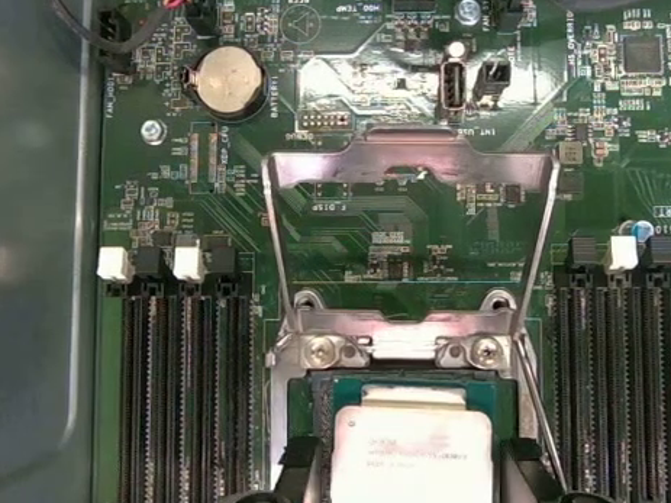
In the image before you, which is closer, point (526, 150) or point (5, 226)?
point (5, 226)

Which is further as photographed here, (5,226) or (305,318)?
(305,318)

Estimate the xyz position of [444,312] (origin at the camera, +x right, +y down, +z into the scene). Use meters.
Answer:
(0.030, 0.017, 0.160)

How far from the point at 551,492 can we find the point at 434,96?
0.110 m

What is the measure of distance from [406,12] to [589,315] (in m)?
0.104

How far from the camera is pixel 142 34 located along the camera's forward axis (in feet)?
0.520

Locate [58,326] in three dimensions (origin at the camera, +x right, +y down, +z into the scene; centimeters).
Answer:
(-7.5, 2.0, 16.2)

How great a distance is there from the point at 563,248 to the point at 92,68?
0.149 metres

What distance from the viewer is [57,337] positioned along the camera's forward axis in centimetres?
16.1

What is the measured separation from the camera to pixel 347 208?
0.169m

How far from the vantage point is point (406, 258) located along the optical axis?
166 millimetres

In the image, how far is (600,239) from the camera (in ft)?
0.528

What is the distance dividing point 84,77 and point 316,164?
7.3 centimetres

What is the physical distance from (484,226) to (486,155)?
2.0 centimetres

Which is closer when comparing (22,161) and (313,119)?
(22,161)

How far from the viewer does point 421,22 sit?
0.556ft

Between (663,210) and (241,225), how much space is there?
12.3 cm

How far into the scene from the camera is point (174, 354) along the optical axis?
169 millimetres

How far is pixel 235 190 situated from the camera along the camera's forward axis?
172 mm

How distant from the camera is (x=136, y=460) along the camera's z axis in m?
0.170

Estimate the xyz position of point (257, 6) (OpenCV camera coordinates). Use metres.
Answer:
(-0.024, -0.075, 0.175)
